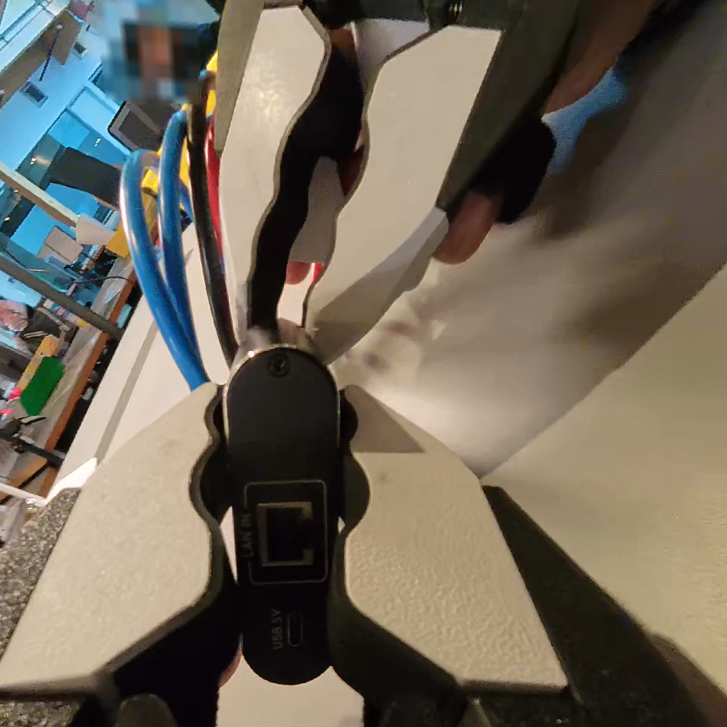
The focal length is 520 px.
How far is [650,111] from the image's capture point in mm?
212

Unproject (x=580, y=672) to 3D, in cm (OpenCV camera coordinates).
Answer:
(2.6, 3.9, 6.4)

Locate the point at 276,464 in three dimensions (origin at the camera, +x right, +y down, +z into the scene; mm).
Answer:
(-18, 21, 100)

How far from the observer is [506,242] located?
0.743 ft

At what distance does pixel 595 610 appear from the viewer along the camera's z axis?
73 millimetres

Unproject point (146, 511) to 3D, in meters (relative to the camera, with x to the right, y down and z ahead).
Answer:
(-0.037, 0.025, 0.080)

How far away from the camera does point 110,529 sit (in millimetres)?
75

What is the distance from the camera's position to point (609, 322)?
0.169 metres

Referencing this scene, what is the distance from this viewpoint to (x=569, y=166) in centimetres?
22.7

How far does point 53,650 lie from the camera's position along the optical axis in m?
0.055

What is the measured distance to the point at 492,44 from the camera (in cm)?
13.9

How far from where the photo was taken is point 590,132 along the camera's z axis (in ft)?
0.754
